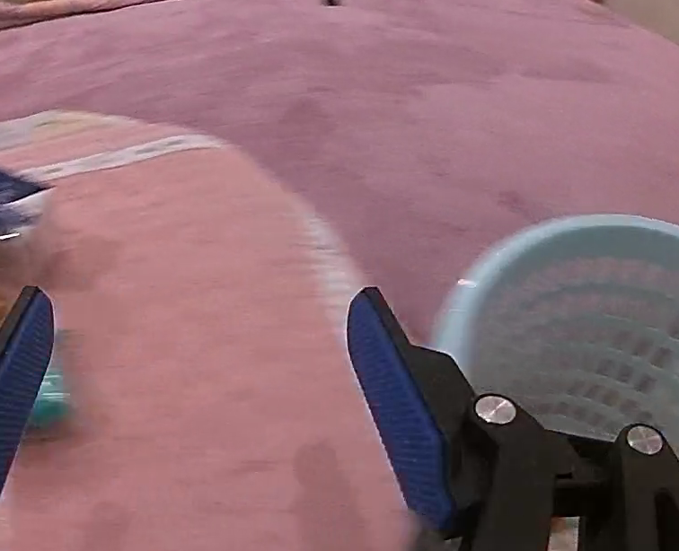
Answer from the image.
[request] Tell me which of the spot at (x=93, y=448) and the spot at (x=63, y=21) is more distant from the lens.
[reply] spot at (x=63, y=21)
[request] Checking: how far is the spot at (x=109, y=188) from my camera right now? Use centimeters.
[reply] 32.7
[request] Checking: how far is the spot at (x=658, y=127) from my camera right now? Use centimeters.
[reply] 78.4
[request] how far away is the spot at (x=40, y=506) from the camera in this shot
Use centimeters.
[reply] 18.6
